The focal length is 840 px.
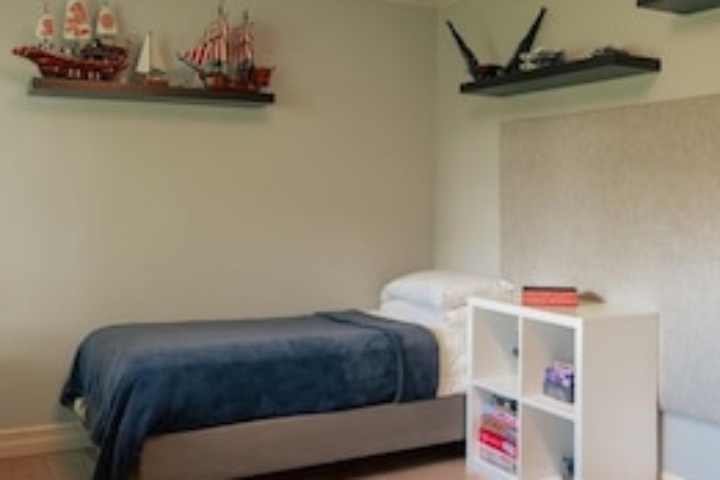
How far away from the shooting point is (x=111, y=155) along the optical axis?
400 centimetres

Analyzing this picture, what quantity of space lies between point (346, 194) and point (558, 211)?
4.16 feet

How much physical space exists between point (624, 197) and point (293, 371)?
1511mm

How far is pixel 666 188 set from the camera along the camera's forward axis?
125 inches

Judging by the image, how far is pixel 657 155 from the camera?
3.21m

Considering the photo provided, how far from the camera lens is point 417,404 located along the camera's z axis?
3.66 m

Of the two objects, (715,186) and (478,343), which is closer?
(715,186)

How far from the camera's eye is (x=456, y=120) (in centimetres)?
457

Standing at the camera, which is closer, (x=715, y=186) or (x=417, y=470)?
(x=715, y=186)

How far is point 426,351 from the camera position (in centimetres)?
367

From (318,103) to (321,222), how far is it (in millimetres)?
631

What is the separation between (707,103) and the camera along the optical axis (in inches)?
118

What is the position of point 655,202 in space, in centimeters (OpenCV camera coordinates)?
(116, -15, 322)

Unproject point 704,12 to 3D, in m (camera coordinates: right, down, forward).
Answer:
(1.29, -0.85, 3.01)

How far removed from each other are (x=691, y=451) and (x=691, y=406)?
0.62ft

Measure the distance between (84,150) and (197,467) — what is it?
1598mm

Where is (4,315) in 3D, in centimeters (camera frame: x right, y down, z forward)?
(-156, 33, 383)

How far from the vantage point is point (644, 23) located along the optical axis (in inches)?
130

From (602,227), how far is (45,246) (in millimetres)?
2475

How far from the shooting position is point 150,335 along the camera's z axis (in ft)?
11.9
